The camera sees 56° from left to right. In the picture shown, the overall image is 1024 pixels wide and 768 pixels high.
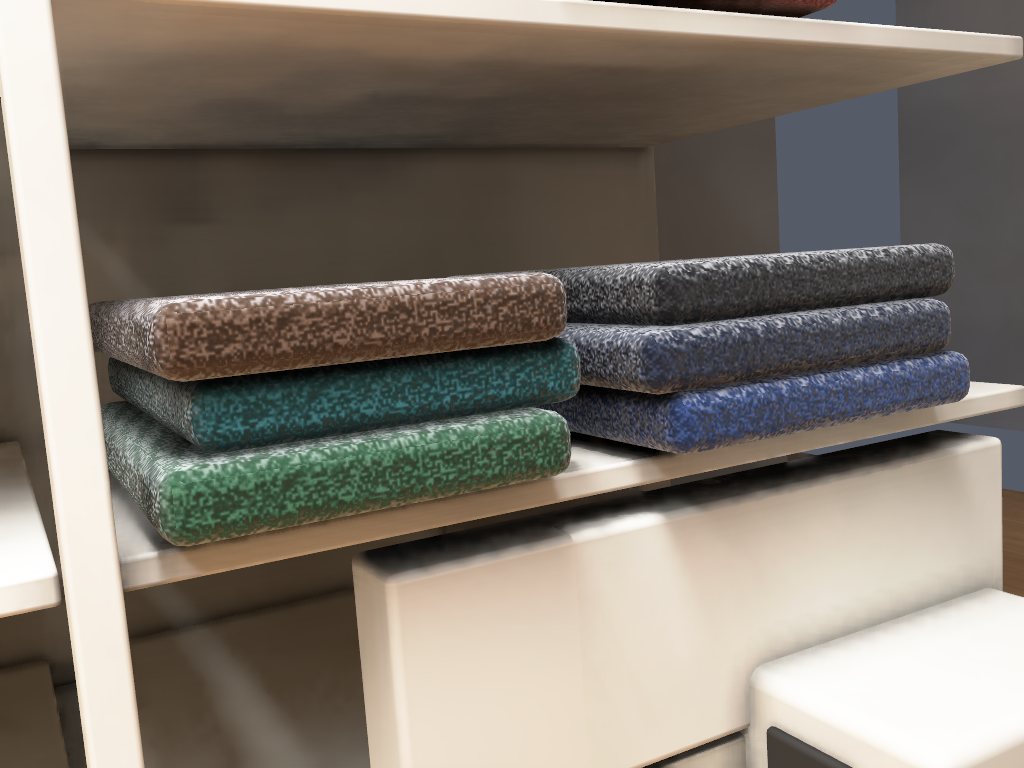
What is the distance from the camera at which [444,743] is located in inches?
34.19

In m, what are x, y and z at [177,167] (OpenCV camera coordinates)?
(-0.509, -0.330, 1.472)

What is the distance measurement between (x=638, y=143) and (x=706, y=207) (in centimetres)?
63.6

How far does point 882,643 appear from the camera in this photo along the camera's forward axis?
1083mm

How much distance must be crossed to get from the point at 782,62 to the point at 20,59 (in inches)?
32.21

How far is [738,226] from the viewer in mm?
2455

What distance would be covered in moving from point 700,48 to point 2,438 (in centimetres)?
108.7

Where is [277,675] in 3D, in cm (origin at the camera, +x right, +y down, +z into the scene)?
(-31.8, 39.5, 131.1)

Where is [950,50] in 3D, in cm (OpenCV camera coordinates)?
(51.8, -39.4, 114.1)

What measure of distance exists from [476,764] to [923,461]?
64.3 centimetres

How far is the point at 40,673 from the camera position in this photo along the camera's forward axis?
4.515 feet

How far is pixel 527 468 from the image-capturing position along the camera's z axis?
2.695 feet

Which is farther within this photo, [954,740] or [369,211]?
[369,211]

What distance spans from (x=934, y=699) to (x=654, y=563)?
0.982ft

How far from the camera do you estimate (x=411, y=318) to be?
769mm

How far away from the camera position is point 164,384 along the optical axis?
0.824 meters

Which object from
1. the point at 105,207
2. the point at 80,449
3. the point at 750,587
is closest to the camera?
the point at 80,449

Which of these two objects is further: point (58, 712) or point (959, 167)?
point (959, 167)

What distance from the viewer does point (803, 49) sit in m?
1.057

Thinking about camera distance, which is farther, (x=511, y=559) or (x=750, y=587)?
(x=750, y=587)

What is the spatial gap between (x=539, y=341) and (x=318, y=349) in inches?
8.58

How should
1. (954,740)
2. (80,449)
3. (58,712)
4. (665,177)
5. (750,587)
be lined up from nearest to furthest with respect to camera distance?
(80,449), (954,740), (750,587), (58,712), (665,177)

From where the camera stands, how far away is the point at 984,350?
10.957ft
